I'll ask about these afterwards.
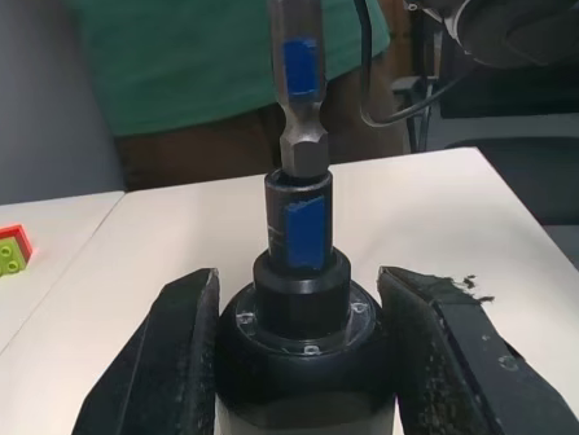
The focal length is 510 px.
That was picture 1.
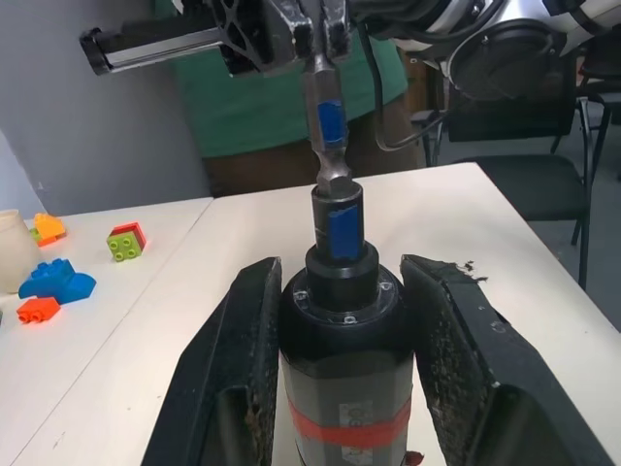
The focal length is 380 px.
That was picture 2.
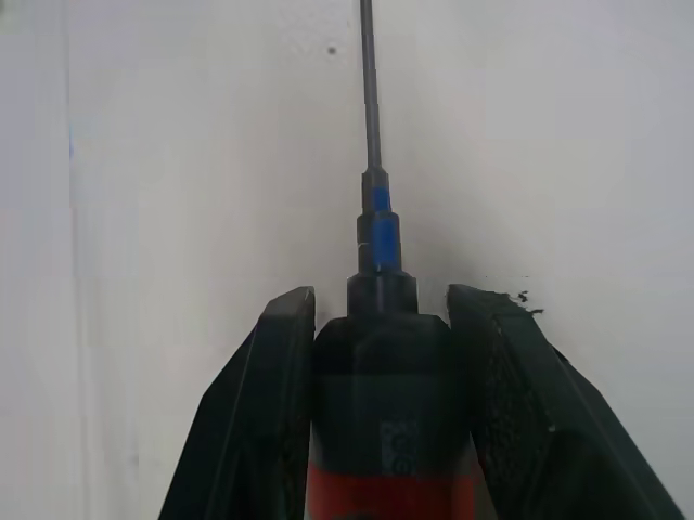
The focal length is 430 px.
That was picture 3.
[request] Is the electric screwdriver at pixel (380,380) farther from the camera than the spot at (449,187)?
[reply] No.
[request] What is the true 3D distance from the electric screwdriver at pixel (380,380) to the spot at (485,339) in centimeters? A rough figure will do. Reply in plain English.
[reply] Around 2cm, point to point.
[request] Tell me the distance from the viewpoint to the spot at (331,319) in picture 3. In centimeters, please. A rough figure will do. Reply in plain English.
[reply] 11cm from the camera.
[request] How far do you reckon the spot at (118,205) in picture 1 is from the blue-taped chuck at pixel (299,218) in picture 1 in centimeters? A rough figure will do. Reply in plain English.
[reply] The distance is about 55cm.
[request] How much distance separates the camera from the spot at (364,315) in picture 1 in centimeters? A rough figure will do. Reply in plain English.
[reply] Depth: 8cm.
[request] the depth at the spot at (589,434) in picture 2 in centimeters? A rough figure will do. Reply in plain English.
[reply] Roughly 5cm from the viewpoint.
